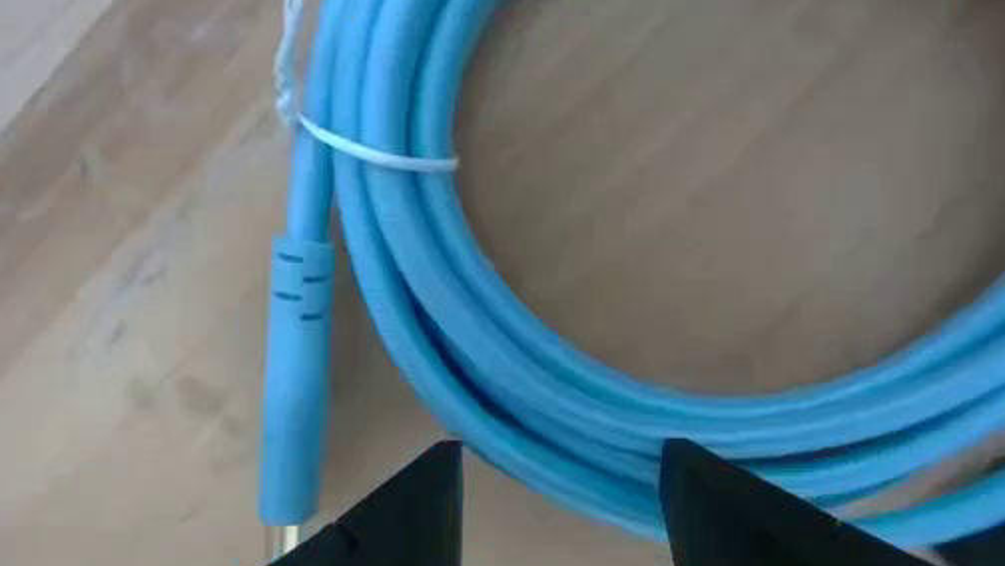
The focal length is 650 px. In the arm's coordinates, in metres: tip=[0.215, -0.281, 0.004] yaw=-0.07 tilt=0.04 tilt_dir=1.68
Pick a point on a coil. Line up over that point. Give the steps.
Coil: at (694, 363)
Going straight down, the gripper lands at: (557, 448)
Gap right in the image ≈ 0.025 m
Gap up in the image ≈ 0.013 m
Image right, in the arm's axes = (cos(yaw), sin(yaw)) = (cos(-0.07), sin(-0.07)) = (0.998, -0.070)
Image up, in the arm's axes = (-sin(yaw), cos(yaw)) = (0.070, 0.998)
Move = gap right × image right + gap up × image up = 0.025 × (0.998, -0.070) + 0.013 × (0.070, 0.998) = (0.026, 0.011) m
Target = tip + move = (0.215, -0.281) + (0.026, 0.011) = (0.241, -0.270) m
Distance to move = √(0.026² + 0.011²) = 0.028 m
Lined up to begin with (within 0.02 m)? 0.028 ≥ 0.02, so no
